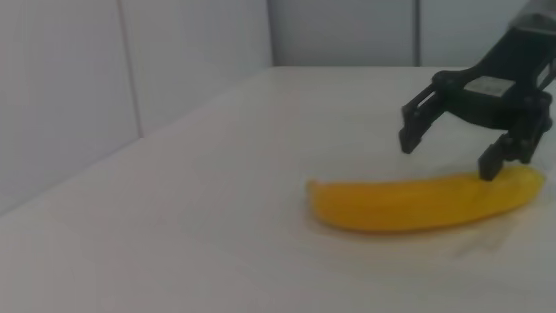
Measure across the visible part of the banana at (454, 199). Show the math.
Actual size ≈ 17.7 cm
Endpoints: (311, 210), (538, 193)
Size in the image = √((538 − 311)² + (210 − 193)²) = 228 px
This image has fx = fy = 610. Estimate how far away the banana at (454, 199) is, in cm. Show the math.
Distance = focal length × actual size ÷ size in the image = 610 × 17.7 ÷ 228 = 47.4 cm
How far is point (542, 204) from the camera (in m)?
0.476
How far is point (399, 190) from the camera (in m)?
0.461
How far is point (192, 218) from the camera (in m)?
0.522
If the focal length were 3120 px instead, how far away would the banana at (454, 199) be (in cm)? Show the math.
Distance = focal length × actual size ÷ size in the image = 3120 × 17.7 ÷ 228 = 242.2 cm
